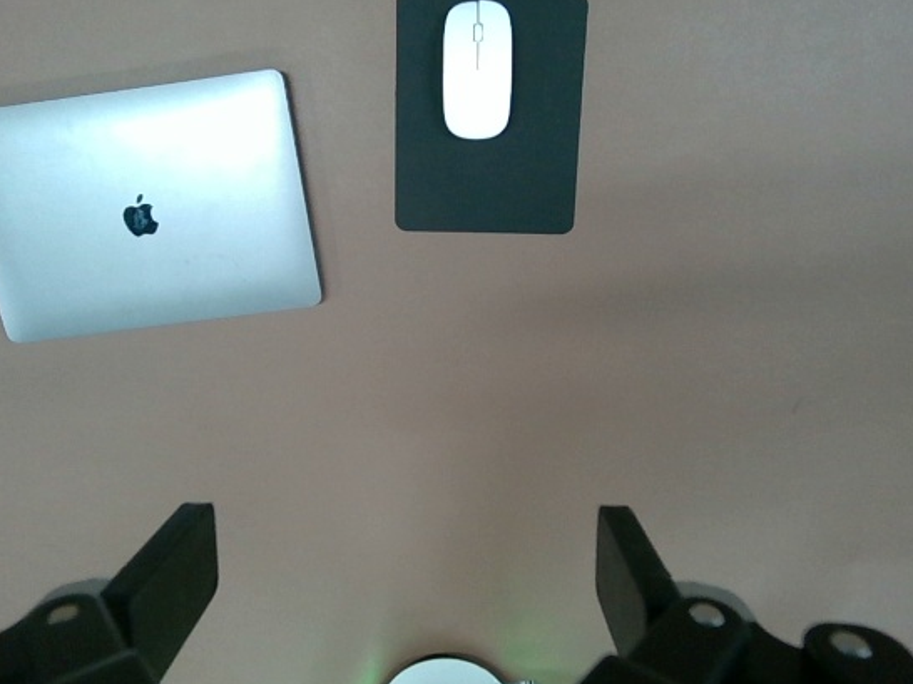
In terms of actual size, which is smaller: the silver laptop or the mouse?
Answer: The mouse.
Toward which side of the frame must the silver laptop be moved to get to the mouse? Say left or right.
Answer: Right.
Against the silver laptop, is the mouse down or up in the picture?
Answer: Up.
